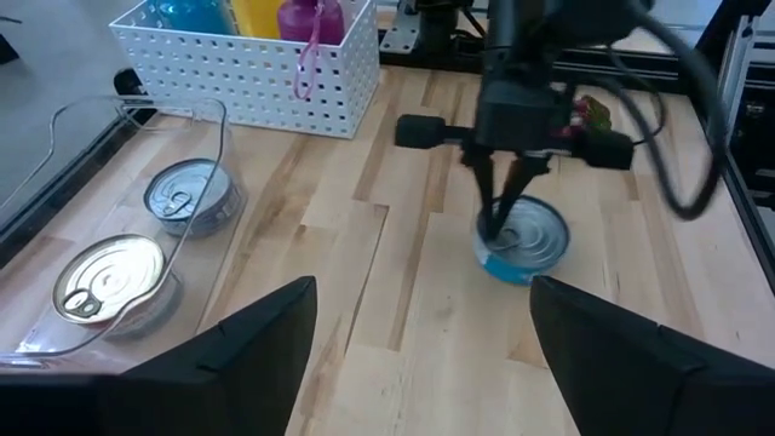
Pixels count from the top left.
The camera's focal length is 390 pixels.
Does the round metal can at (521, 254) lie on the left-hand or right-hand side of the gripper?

right

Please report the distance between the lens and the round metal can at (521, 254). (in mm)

358 mm

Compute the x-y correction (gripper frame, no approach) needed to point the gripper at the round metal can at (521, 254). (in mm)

108 mm to the right; 96 mm down

